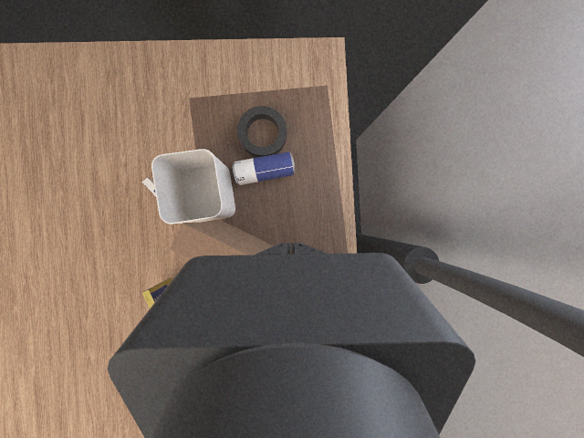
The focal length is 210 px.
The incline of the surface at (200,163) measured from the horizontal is 88 degrees.
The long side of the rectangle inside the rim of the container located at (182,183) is 4.9 inches.
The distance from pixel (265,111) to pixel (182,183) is 10.0 inches.
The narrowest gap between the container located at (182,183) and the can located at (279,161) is 0.7 inches.
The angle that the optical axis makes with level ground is 87 degrees.
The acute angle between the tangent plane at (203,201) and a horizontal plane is 0 degrees.
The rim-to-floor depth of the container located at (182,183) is 4.2 inches.
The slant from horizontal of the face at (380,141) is 90 degrees.
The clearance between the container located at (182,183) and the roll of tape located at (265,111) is 2.4 inches.
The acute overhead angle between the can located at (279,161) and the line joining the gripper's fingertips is 10 degrees.
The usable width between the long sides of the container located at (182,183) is 4.4 inches.
